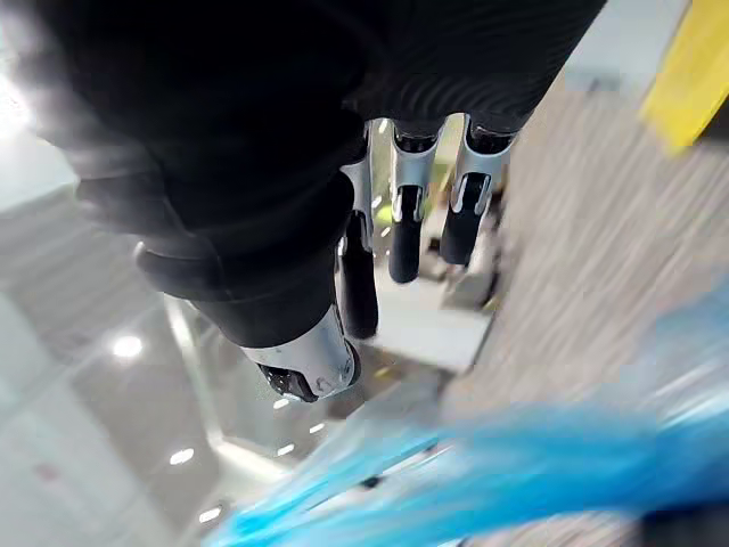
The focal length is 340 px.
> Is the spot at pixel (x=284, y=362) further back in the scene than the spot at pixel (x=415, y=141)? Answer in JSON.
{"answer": false}
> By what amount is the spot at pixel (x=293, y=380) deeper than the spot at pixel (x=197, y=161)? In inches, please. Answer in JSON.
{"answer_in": 2.3}
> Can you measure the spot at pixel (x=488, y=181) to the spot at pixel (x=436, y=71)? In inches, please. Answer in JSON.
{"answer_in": 3.7}
